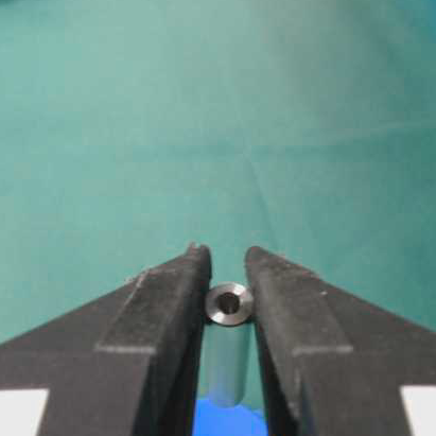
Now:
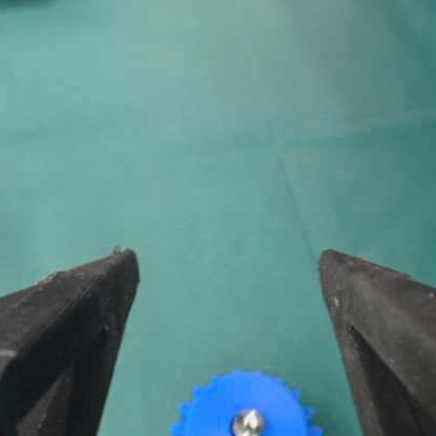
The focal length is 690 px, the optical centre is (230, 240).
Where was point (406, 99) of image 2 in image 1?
[385, 111]
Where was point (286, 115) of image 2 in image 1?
[259, 122]
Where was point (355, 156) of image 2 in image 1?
[331, 167]
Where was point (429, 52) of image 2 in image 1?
[408, 66]
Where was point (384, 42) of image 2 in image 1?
[362, 54]
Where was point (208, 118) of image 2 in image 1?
[176, 123]
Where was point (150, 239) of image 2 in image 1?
[107, 246]
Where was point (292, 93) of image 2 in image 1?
[265, 101]
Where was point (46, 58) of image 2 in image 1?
[5, 57]
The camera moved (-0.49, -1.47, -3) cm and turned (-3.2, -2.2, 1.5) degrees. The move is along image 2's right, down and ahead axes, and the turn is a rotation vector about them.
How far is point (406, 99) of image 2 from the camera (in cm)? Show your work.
Match in image 1: (385, 111)
Lens distortion: small
Corrected for the turn = (385, 111) rotated by (3.2, 2.2, -1.5) degrees = (411, 65)
Parallax in y = 65 - 99 = -34 px
Pixels from centre = 65 - 240 = -175 px
Depth = (focal length * move down - pixels from centre * move ahead) / parallax = (690 * (-1.47) - (-175) * (-3)) / (-34) = (-1014.3 - 525) / (-34) = -1539.3 / (-34) = 45.3 cm
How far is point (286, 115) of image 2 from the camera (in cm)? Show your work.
Match in image 1: (259, 122)
Lens distortion: small
Corrected for the turn = (259, 122) rotated by (3.2, 2.2, -1.5) degrees = (282, 81)
Parallax in y = 81 - 115 = -34 px
Pixels from centre = 81 - 240 = -159 px
Depth = (focal length * move down - pixels from centre * move ahead) / parallax = (690 * (-1.47) - (-159) * (-3)) / (-34) = (-1014.3 - 477) / (-34) = -1491.3 / (-34) = 43.9 cm
